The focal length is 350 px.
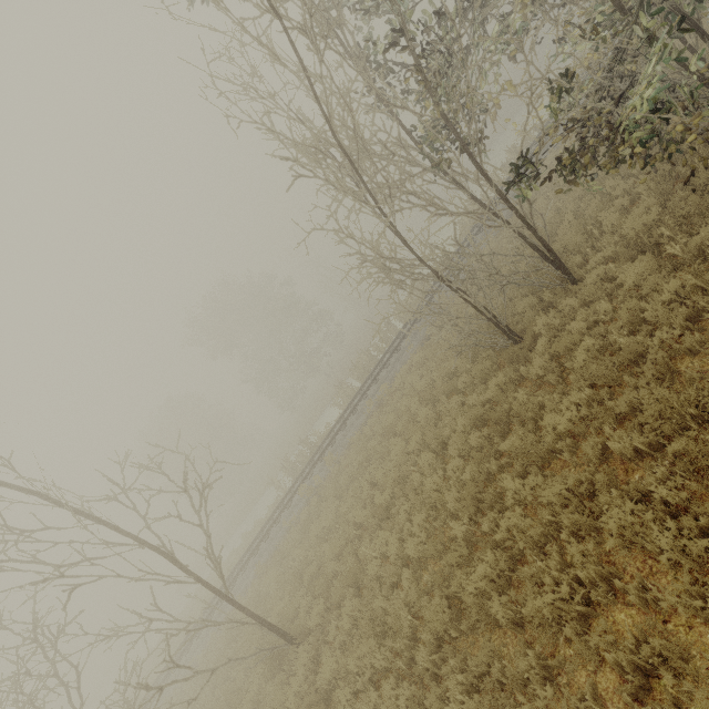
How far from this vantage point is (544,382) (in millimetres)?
7824

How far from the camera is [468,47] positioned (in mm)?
7594

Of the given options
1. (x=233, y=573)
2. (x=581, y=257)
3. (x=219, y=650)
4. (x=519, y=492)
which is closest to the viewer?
(x=519, y=492)

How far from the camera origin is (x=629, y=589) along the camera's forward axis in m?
3.89

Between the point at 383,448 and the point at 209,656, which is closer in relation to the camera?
the point at 383,448

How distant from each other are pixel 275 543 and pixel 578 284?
16.7 m

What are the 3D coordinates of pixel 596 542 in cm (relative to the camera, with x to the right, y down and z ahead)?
(325, 252, 476)

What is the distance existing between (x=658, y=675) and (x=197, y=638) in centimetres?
2144

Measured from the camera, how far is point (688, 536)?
3.79m

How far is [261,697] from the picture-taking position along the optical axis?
9438 millimetres

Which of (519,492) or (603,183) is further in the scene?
(603,183)

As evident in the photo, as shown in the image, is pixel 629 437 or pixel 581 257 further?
pixel 581 257

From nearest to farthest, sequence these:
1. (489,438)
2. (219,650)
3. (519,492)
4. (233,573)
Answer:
(519,492) → (489,438) → (219,650) → (233,573)

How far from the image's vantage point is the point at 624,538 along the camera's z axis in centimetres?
415

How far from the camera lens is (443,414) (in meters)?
10.2

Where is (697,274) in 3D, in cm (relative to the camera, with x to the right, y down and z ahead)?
(510, -120, 528)

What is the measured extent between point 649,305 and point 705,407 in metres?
2.24

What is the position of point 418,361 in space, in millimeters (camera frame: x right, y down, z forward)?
(2824, 319, 15719)

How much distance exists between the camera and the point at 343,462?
15852mm

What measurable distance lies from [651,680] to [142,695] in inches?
1210
